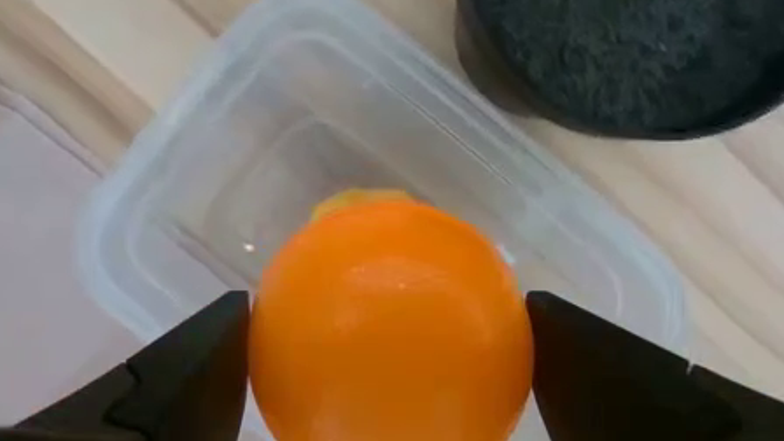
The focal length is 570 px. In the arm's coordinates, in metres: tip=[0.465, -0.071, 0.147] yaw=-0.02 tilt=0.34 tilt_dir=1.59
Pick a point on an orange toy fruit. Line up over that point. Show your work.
Orange toy fruit: pixel (387, 342)
Where the gripper would land: (400, 314)
Error right in the image ~ -0.004 m
Error up in the image ~ 0.000 m
Image right, in the arm's axes = (cos(yaw), sin(yaw)) = (cos(-0.02), sin(-0.02)) = (1.000, -0.020)
Image up, in the arm's axes = (-sin(yaw), cos(yaw)) = (0.020, 1.000)
Move = error right * image right + error up * image up = -0.004 * (1.000, -0.020) + 0.000 * (0.020, 1.000) = (-0.004, 0.000) m
Target = tip + move = (0.465, -0.071) + (-0.004, 0.000) = (0.461, -0.071) m
Distance to move = sqrt((-0.004)**2 + 0.000**2) = 0.004 m
Lined up already (within 0.02 m)? 0.004 < 0.02, so yes
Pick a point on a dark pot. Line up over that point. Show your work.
Dark pot: pixel (650, 4)
Where the gripper would land: (400, 314)
Error right in the image ~ 0.086 m
Error up in the image ~ 0.087 m
Image right, in the arm's axes = (cos(yaw), sin(yaw)) = (cos(-0.02), sin(-0.02)) = (1.000, -0.020)
Image up, in the arm's axes = (-sin(yaw), cos(yaw)) = (0.020, 1.000)
Move = error right * image right + error up * image up = 0.086 * (1.000, -0.020) + 0.087 * (0.020, 1.000) = (0.088, 0.085) m
Target = tip + move = (0.465, -0.071) + (0.088, 0.085) = (0.553, 0.014) m
Distance to move = sqrt(0.088**2 + 0.085**2) = 0.122 m
Lined up already (within 0.02 m)? 0.122 >= 0.02, so no
